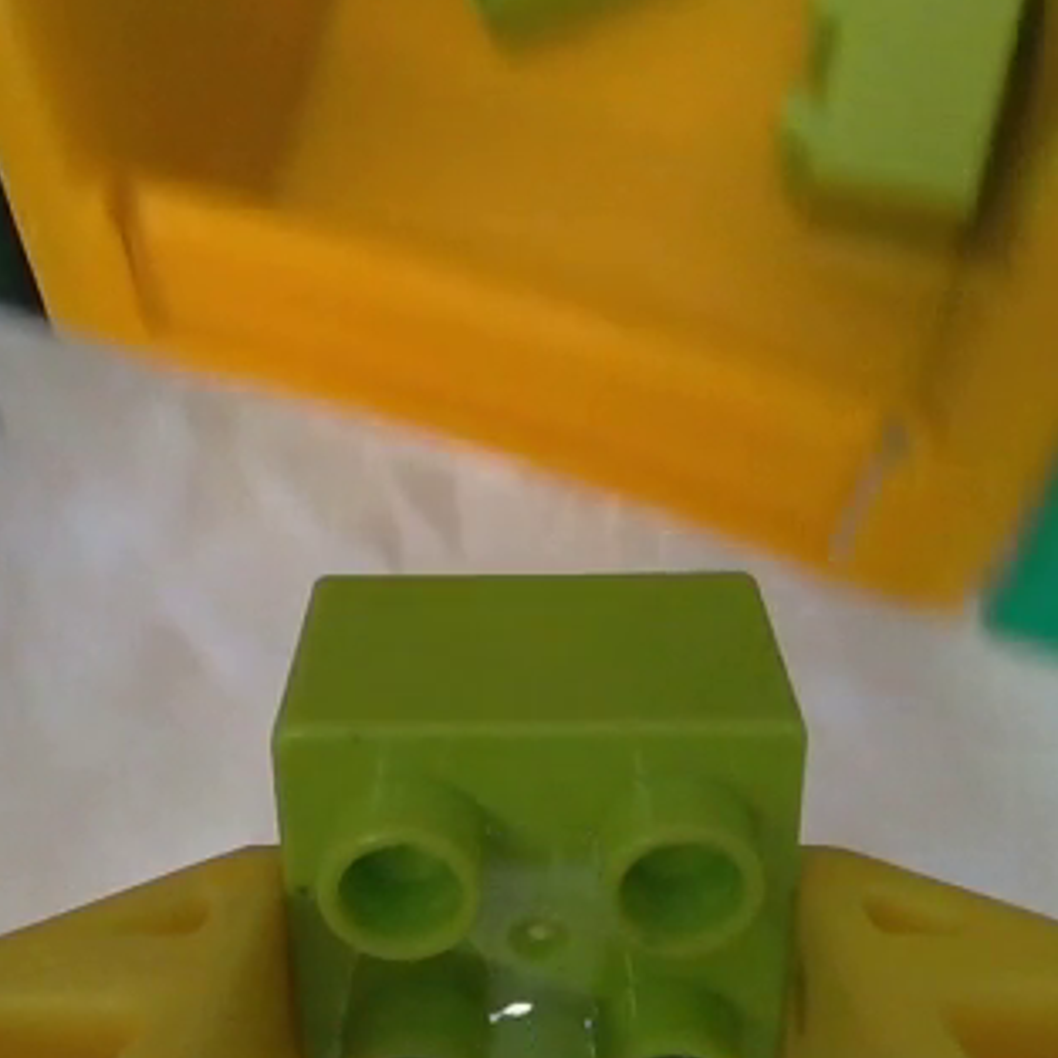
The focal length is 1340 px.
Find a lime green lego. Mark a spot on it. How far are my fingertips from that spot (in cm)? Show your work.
Where the fingertips would meet: at (540, 915), depth ≈ 9.3 cm
Lime green lego: at (542, 772), depth ≈ 8.0 cm
Ahead = object depth − fingertip depth = 8.0 − 9.3 = -1.3 cm
Right of the fingertips ≈ 0.0 cm
Down from the fingertips ≈ -1.4 cm
Distance = √(ahead² + right² + down²) = √((-1.3)² + 0.0² + (-1.4)²) = 1.9 cm
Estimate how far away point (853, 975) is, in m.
0.071
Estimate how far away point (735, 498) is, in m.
0.155
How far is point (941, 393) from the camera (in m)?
0.142
